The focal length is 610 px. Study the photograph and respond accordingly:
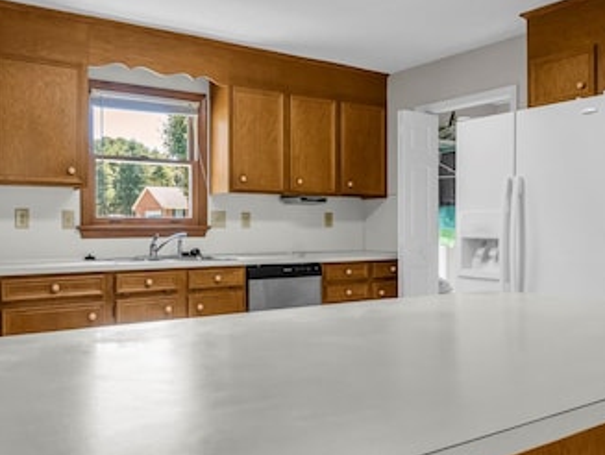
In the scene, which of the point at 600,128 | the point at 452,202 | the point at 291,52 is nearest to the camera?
the point at 600,128

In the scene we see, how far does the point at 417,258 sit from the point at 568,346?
155 inches

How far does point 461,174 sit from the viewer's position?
361 centimetres

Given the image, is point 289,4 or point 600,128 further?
point 289,4

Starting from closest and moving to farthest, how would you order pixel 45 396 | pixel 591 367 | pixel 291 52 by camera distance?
pixel 45 396
pixel 591 367
pixel 291 52

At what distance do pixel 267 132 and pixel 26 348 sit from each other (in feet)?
11.8

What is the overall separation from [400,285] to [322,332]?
3683 mm

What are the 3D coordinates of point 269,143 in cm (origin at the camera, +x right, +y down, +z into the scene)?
(-24, -61, 450)

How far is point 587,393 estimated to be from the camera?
758 mm

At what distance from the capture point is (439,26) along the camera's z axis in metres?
3.99

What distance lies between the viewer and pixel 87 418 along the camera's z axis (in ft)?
2.08

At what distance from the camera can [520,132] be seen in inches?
129

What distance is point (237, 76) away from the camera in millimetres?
4392

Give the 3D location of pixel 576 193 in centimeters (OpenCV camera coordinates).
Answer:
(134, -17, 303)

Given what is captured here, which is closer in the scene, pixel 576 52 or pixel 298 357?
pixel 298 357

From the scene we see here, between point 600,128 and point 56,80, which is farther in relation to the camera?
point 56,80

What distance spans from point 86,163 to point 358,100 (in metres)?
2.29

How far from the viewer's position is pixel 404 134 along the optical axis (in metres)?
4.97

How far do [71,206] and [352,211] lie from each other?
239 centimetres

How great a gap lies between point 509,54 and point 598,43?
0.88 m

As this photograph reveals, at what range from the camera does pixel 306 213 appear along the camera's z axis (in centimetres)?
506

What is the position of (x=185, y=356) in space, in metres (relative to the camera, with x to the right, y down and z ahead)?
(-0.19, 0.21, 0.98)

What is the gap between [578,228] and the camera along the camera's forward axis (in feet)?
9.89
